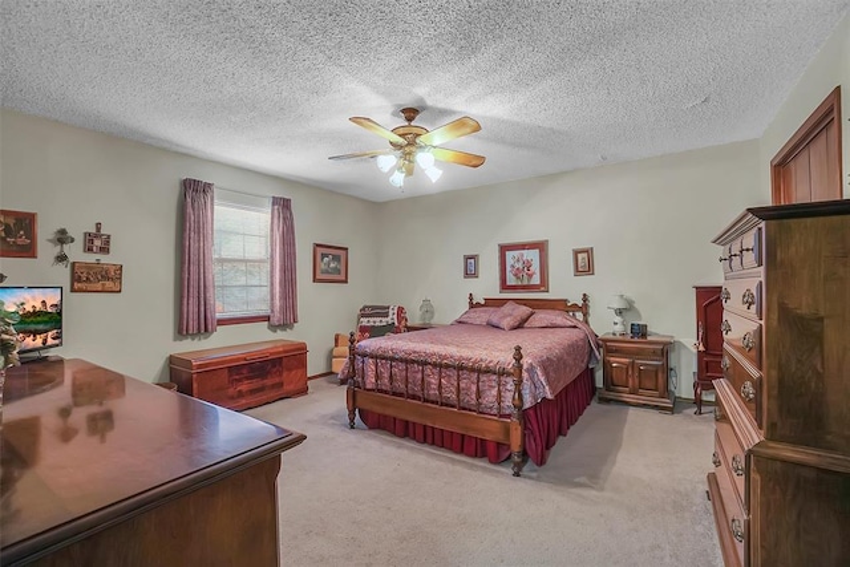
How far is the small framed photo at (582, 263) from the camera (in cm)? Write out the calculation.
Opposite edges: (583, 247), (583, 276)
True size ≈ 34.6 cm
Size in pixels = 276 - 247 = 29 px
Focal length ≈ 390 px
Distance = focal length * true size / size in pixels = 390 * 34.6 / 29 = 465.3 cm
